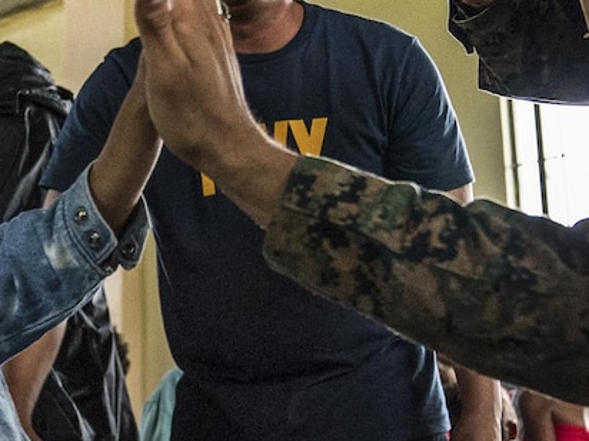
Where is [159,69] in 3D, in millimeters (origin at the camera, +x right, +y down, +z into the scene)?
(-110, -123, 1164)

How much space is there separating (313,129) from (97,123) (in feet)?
1.13

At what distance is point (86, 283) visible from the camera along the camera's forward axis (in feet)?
5.38

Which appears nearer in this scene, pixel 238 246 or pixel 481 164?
pixel 238 246

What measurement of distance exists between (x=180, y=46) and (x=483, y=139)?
4.59 meters

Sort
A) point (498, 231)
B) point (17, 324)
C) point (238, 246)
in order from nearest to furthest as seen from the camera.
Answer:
point (498, 231), point (17, 324), point (238, 246)

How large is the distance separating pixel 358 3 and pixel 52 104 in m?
3.56

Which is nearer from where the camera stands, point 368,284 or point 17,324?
point 368,284

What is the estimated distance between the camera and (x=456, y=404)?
284cm

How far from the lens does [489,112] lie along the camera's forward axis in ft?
18.7

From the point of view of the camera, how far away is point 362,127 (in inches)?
88.3

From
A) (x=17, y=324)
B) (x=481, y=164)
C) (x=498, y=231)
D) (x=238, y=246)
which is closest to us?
(x=498, y=231)

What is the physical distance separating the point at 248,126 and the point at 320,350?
0.99 meters

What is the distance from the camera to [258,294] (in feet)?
6.89

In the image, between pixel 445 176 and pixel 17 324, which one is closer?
pixel 17 324

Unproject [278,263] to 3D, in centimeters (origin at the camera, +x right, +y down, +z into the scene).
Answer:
(-1, 3, 102)

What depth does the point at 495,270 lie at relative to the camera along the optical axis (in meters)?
0.94

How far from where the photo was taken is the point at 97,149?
88.8 inches

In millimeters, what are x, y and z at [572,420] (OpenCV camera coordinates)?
(704, 506, 3579)

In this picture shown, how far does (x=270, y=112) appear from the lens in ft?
7.39

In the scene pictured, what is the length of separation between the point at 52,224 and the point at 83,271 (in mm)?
65

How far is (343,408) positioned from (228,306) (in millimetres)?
231

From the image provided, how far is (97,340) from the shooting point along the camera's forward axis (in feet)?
9.60
